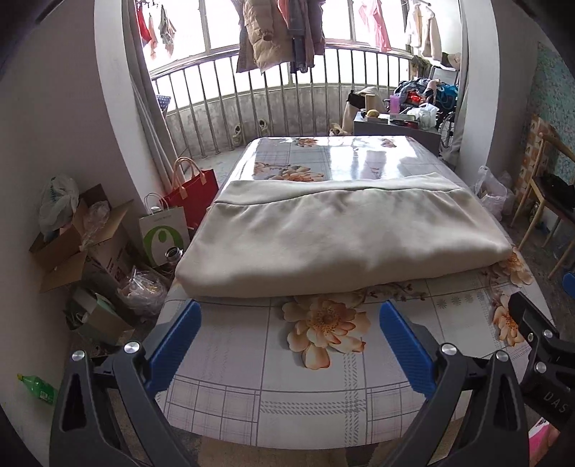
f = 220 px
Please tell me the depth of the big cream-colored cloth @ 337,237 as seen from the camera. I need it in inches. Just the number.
10.4
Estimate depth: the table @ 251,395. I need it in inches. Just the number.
6.7
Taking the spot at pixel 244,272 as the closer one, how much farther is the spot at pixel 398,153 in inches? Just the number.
11.3
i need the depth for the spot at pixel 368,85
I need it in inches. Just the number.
70.9
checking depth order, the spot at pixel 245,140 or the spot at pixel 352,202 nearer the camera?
spot at pixel 352,202
